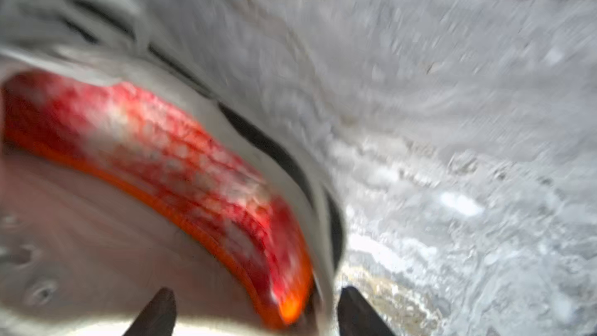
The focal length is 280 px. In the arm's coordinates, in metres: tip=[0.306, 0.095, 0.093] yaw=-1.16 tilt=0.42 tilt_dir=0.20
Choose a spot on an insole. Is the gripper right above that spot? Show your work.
Insole: at (112, 131)
Going straight down, the gripper lands at: (249, 224)
Gap right in the image ≈ -0.083 m
Gap up in the image ≈ 0.054 m
Image right, in the arm's axes = (cos(yaw), sin(yaw)) = (cos(-1.16), sin(-1.16)) = (0.399, -0.917)
Image up, in the arm's axes = (-sin(yaw), cos(yaw)) = (0.917, 0.399)
Move = gap right · image right + gap up · image up = -0.083 · (0.399, -0.917) + 0.054 · (0.917, 0.399) = (0.016, 0.098) m
New position = tip + move = (0.306, 0.095) + (0.016, 0.098) = (0.322, 0.193) m
Distance to move = √(0.016² + 0.098²) = 0.099 m
Lined up (within 0.02 m)? 0.099 ≥ 0.02, so no
